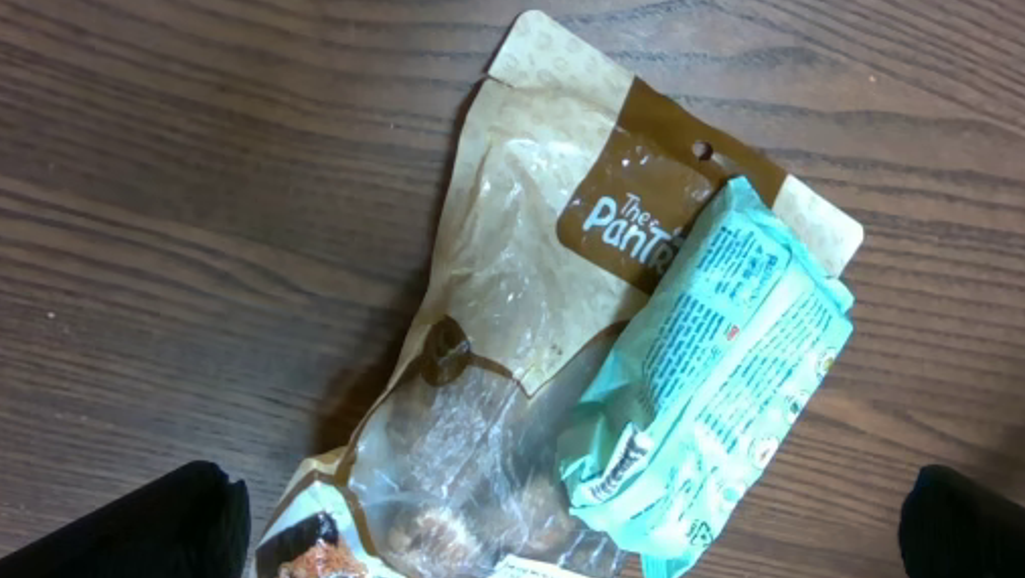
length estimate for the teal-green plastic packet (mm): 118
